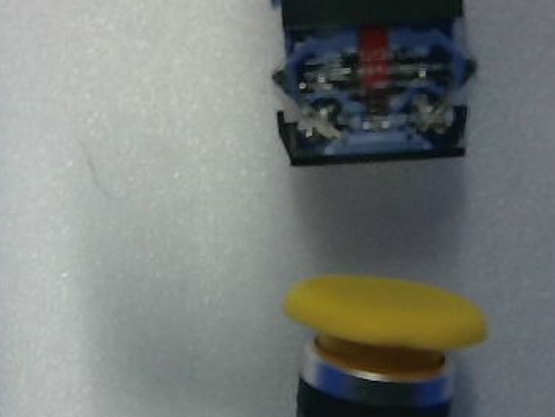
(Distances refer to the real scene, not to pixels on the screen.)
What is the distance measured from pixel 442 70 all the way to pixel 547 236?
0.053 meters

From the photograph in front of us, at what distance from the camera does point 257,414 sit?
0.553 ft

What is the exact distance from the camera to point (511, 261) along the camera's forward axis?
16.3cm

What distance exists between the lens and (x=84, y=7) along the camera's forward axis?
16.2 centimetres

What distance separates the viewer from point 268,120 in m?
0.163

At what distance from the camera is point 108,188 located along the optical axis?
0.166 meters

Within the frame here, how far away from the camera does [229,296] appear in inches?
6.57

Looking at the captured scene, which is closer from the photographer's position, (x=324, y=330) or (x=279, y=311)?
(x=324, y=330)

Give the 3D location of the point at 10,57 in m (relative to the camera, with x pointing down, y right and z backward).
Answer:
(-0.033, -0.059, -0.164)

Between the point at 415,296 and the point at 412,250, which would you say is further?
the point at 412,250

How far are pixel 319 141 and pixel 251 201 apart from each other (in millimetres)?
35

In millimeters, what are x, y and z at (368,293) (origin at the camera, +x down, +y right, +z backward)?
(17, 18, -143)

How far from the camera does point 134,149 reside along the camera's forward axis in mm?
165

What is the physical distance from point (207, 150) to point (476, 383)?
81 millimetres

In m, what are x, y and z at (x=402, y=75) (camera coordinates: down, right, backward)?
(-0.024, 0.023, -0.132)

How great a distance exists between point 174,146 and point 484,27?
0.240ft

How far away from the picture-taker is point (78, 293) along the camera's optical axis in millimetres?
168

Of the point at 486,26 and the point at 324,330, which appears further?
the point at 486,26

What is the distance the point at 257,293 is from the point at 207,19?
62 millimetres

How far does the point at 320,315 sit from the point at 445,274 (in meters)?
0.041

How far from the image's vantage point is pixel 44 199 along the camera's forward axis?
166mm
